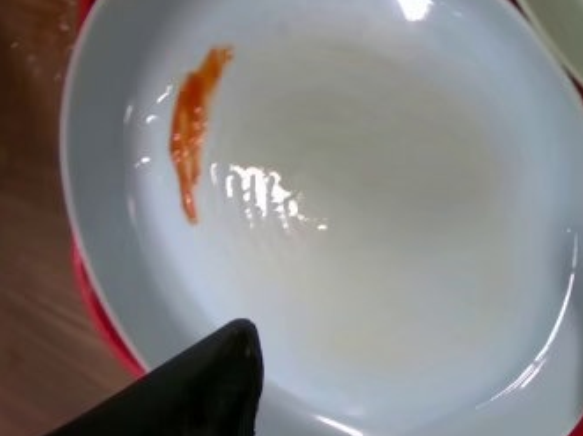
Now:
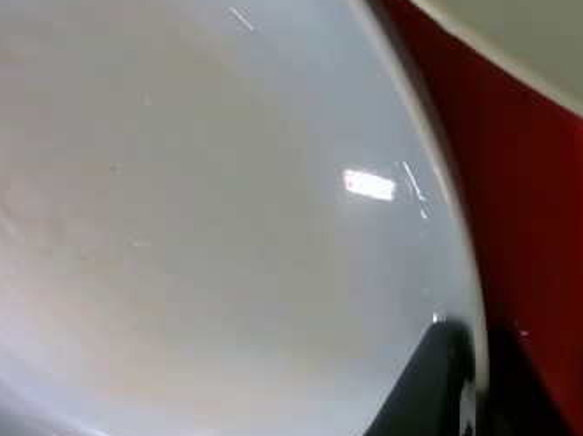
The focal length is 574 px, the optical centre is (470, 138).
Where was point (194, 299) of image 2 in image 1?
[409, 275]
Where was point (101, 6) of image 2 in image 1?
[405, 95]
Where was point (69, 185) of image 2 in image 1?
[345, 197]
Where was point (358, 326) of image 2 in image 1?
[520, 290]
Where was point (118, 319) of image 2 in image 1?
[347, 291]
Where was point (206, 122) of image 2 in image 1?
[451, 161]
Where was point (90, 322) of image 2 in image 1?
[324, 294]
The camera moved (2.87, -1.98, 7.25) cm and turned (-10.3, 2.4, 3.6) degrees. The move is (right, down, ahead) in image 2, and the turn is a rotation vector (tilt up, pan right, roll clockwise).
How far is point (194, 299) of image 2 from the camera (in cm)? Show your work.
In image 1: (409, 275)
Lens distortion: small
Without the rotation = (409, 275) rotated by (10.3, -2.4, -3.6) degrees = (392, 174)
Shift in x = 392 - 194 = 198 px
Pixels from centre = 392 - 470 = -78 px
Depth = (focal length * move right - pixels from centre * move ahead) / shift = (574 * 2.87 - (-78) * 7.25) / 198 = (1647.38 - (-565.5)) / 198 = 2212.88 / 198 = 11.2 cm
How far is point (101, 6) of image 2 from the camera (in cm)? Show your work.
In image 1: (405, 95)
Lens distortion: small
Without the rotation = (405, 95) rotated by (10.3, -2.4, -3.6) degrees = (372, -7)
Shift in x = 372 - 101 = 271 px
Pixels from centre = 372 - 470 = -98 px
Depth = (focal length * move right - pixels from centre * move ahead) / shift = (574 * 2.87 - (-98) * 7.25) / 271 = (1647.38 - (-710.5)) / 271 = 2357.88 / 271 = 8.7 cm
